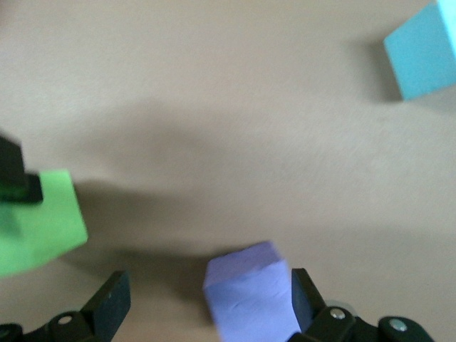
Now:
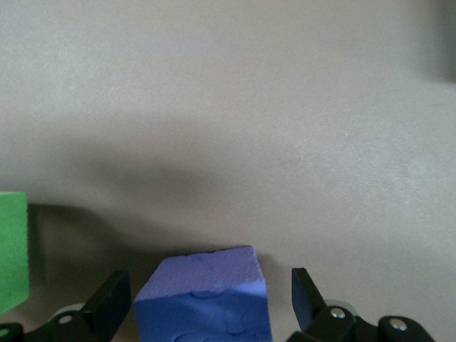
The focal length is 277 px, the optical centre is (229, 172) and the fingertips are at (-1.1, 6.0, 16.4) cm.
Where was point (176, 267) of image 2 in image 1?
[222, 263]
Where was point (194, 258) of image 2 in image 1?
[231, 257]
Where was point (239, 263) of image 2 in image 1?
[264, 253]
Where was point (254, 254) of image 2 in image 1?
[274, 245]
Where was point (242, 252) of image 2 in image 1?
[265, 245]
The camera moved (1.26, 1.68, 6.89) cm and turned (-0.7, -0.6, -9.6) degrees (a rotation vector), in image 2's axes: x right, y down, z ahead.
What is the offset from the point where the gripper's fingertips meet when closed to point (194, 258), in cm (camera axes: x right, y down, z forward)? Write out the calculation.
Match in image 1: (231, 257)
Lens distortion: small
Corrected for the turn = (231, 257) rotated by (0.7, 0.6, 9.6) degrees = (220, 253)
Disparity in x = 220 − 194 = 26 px
Pixels from centre = 220 − 229 = -9 px
Depth = (focal length × move right − pixels from centre × move ahead) / disparity = (277 × 1.26 − (-9) × 6.89) / 26 = (349.02 − (-62.01)) / 26 = 411.03 / 26 = 15.8 cm
Right of the camera = (x − centre x) × depth / focal length = (194 − 229) × 15.8 / 277 = -2.0 cm
Down from the camera = (y − centre y) × depth / focal length = (258 − 172) × 15.8 / 277 = 4.9 cm
Offset = (right, down, depth) − fingertips = (-2.0, 4.9, 15.8) − (-1.1, 6.0, 16.4) = (-0.9, -1.1, -0.6) cm
Between the fingers? maybe
